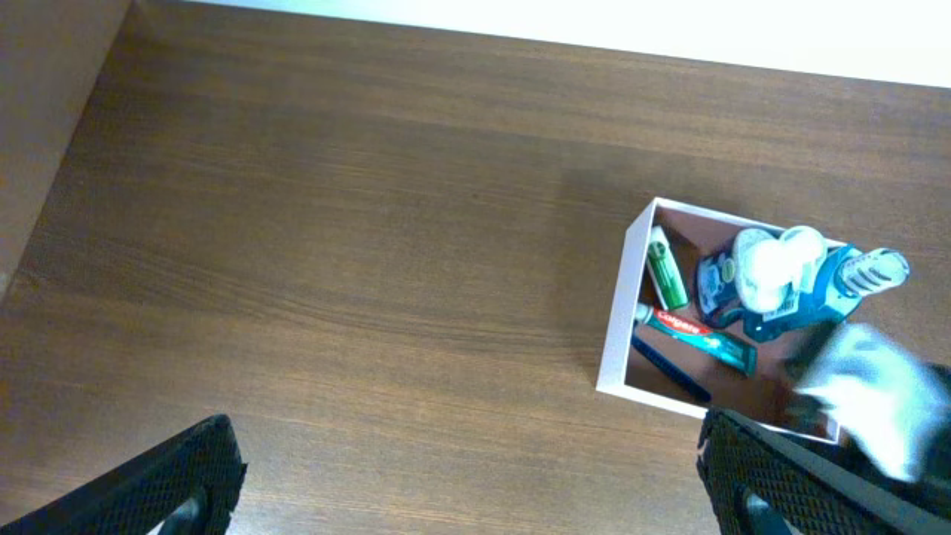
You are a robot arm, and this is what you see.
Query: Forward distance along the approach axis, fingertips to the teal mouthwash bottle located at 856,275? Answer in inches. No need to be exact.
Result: 11 in.
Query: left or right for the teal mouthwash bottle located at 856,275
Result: Right.
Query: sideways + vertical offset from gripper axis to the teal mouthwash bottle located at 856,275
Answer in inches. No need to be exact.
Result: Right by 12 in, down by 4 in.
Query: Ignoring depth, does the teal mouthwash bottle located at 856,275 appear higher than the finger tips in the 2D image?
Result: Yes.
